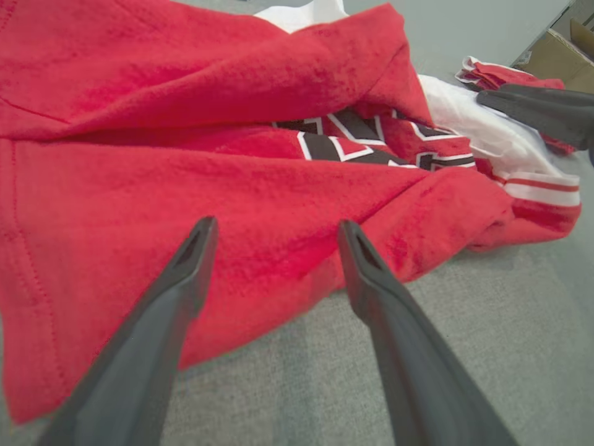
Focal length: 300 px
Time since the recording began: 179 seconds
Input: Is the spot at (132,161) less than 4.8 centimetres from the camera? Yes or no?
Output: no
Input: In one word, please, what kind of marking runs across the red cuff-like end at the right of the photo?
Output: Stripes
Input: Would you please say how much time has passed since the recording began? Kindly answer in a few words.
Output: 179 seconds
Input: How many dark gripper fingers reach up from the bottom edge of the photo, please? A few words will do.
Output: Two fingers
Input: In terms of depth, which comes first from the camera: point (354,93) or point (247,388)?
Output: point (247,388)
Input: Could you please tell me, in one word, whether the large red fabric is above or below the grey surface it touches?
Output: Above
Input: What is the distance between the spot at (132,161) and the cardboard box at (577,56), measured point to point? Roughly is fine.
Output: 124 centimetres
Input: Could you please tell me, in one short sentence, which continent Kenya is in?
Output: Kenya is in Africa.
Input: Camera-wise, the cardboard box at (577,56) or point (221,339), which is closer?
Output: point (221,339)
